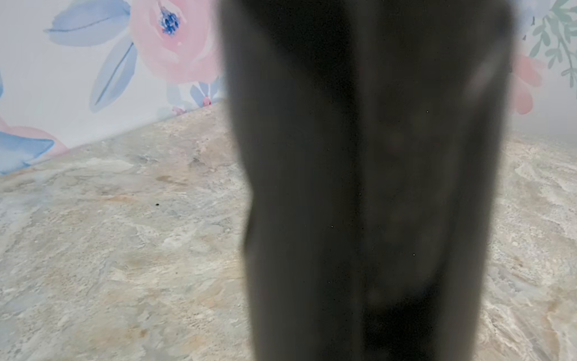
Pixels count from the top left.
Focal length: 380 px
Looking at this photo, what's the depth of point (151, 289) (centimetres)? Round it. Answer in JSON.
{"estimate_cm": 26}
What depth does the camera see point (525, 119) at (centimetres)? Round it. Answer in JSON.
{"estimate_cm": 52}
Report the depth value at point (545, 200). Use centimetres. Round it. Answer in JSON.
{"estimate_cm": 34}
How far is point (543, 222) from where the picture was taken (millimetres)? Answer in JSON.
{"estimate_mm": 309}
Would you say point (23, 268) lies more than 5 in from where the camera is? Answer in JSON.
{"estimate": true}
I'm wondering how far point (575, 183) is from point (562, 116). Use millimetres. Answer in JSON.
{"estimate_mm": 168}
